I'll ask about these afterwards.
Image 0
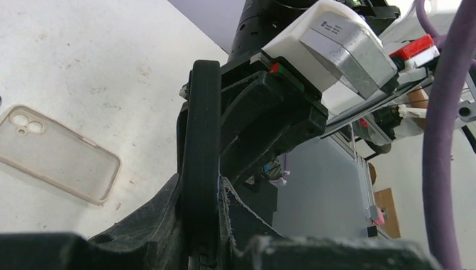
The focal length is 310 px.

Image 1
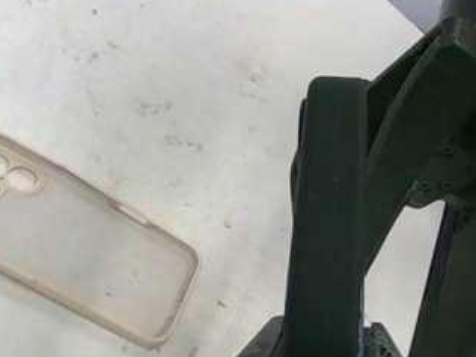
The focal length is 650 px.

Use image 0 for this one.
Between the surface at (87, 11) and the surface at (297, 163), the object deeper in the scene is the surface at (297, 163).
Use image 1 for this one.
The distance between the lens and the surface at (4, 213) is 396 millimeters.
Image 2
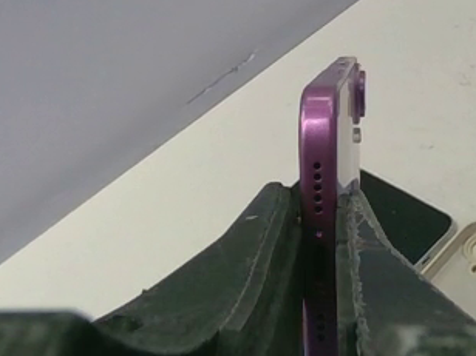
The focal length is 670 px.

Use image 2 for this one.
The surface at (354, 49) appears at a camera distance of 673 millimeters.
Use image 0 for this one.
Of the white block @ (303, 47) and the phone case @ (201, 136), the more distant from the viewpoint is the white block.
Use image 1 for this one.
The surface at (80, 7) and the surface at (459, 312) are 379 millimeters apart.
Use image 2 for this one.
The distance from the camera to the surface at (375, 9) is 713 millimeters.
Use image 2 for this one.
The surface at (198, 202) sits 602 millimeters from the camera.
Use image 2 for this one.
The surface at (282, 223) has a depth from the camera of 118 millimeters.
